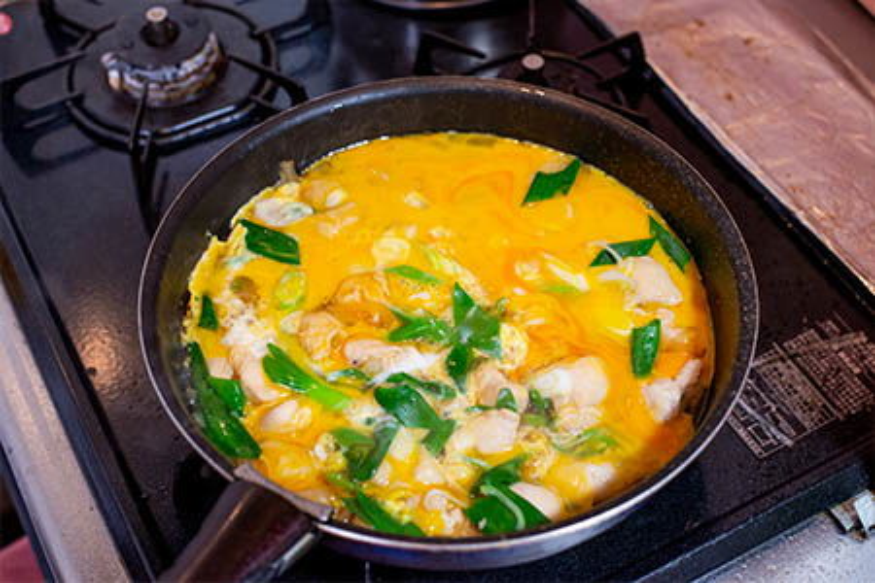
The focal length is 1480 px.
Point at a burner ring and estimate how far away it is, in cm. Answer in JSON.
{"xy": [166, 76], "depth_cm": 76.8}
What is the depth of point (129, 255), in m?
0.73
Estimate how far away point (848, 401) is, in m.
0.67
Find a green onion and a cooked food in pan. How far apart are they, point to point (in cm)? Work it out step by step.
Green onion: pixel (218, 412), depth ≈ 63.2 cm
Cooked food in pan: pixel (450, 335), depth ≈ 65.7 cm
Gap in the image plane ≈ 10.4 cm
Depth gap = 65.7 - 63.2 = 2.5 cm
Distance = √(gap in the image plane² + depth gap²) = √(10.4² + 2.5²) = 10.7 cm
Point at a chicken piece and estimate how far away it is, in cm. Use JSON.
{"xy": [387, 358], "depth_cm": 64.3}
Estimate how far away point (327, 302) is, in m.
0.67
